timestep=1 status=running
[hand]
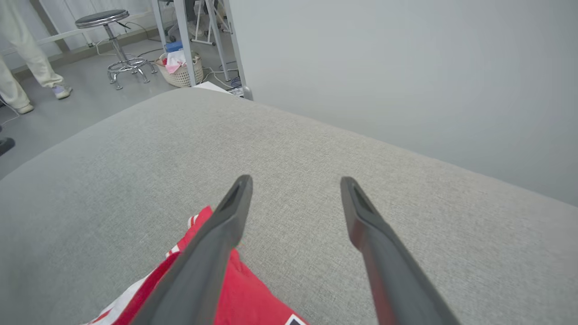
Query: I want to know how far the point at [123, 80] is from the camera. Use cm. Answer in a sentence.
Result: The distance from the camera to the point at [123, 80] is 185.7 centimetres.
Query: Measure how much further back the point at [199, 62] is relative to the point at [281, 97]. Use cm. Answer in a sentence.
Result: From the viewpoint, the point at [199, 62] is farther than the point at [281, 97] by approximately 71.7 centimetres.
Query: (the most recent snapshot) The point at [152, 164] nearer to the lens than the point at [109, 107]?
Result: Yes.
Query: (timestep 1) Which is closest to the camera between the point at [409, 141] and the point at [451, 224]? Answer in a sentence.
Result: Weighing the point at [409, 141] against the point at [451, 224] for camera distance, the nearer is the point at [451, 224].
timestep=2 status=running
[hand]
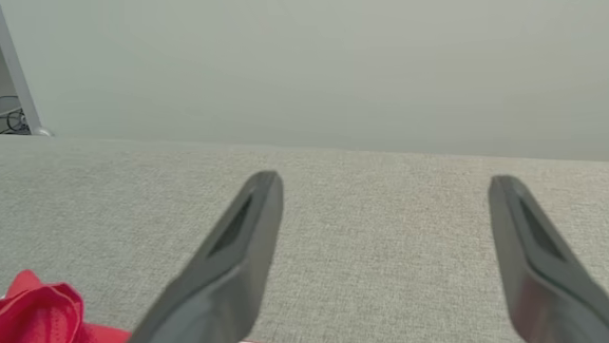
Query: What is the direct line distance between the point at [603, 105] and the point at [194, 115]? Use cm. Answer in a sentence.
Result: Measured in 3D, the distance from the point at [603, 105] to the point at [194, 115] is 59.2 centimetres.
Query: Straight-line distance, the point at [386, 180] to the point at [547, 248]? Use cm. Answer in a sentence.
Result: The Euclidean distance from the point at [386, 180] to the point at [547, 248] measures 35.2 centimetres.
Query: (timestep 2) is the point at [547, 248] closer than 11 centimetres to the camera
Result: Yes.
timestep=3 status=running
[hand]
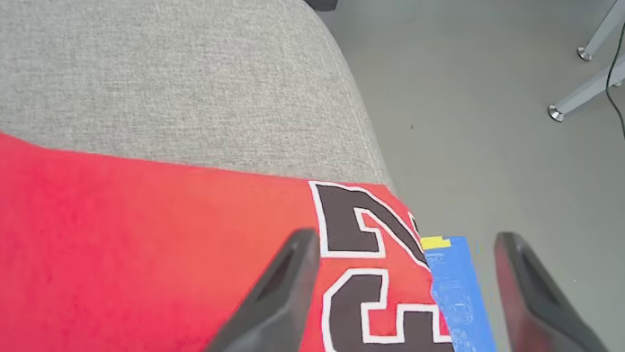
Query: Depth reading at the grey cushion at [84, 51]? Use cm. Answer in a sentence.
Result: Looking through the camera, the grey cushion at [84, 51] is about 24.5 centimetres away.
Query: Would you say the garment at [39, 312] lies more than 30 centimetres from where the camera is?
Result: No.
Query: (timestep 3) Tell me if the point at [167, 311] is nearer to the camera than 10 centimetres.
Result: No.
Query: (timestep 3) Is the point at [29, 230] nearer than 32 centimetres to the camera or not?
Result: Yes.
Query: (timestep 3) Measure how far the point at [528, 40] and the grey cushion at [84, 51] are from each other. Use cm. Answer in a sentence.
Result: Going straight from the point at [528, 40] to the grey cushion at [84, 51] covers 104.6 centimetres.
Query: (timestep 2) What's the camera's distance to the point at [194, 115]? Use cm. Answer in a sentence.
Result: The estimated depth of the point at [194, 115] from the camera is 83.1 centimetres.
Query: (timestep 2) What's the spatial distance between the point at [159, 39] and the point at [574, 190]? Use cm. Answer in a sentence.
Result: The point at [159, 39] and the point at [574, 190] sit about 61.0 centimetres from each other.
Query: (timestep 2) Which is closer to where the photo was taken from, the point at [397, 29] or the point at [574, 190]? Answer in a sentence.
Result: In the depth comparison of the point at [397, 29] and the point at [574, 190], the closer one is the point at [574, 190].
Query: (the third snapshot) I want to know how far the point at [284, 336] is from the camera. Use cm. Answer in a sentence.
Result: The distance between the lens and the point at [284, 336] is 8.5 centimetres.
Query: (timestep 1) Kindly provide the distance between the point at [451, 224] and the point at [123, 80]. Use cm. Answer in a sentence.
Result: Between the point at [451, 224] and the point at [123, 80], the distance is 239.3 centimetres.
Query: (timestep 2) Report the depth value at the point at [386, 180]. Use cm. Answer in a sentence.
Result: The point at [386, 180] has a depth from the camera of 43.7 centimetres.
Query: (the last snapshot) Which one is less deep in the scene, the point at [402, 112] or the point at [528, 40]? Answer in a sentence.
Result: Comparing how far the point at [402, 112] and the point at [528, 40] are from the camera, the nearer is the point at [402, 112].
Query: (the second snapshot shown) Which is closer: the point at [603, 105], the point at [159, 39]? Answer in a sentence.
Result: Weighing the point at [603, 105] against the point at [159, 39] for camera distance, the nearer is the point at [603, 105].
